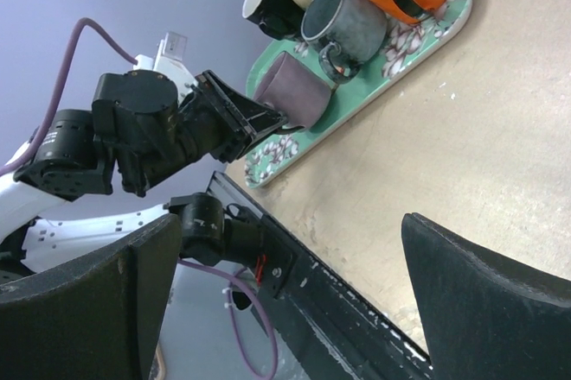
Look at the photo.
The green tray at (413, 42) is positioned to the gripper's right.
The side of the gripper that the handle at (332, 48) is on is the right.
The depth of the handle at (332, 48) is 454 mm.
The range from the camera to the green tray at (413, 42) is 443 mm.
